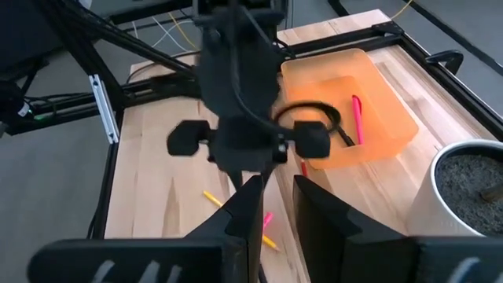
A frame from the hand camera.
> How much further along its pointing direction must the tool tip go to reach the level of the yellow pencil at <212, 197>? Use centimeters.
~29.9 centimeters.
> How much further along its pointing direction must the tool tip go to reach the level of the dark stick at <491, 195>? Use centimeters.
~14.8 centimeters.
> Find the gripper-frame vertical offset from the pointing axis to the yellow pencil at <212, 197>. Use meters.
Down by 0.202 meters.
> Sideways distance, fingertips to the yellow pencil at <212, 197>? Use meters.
Left by 0.090 meters.
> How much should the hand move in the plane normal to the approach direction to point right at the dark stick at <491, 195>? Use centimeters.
Right by 25.3 centimeters, down by 10.1 centimeters.
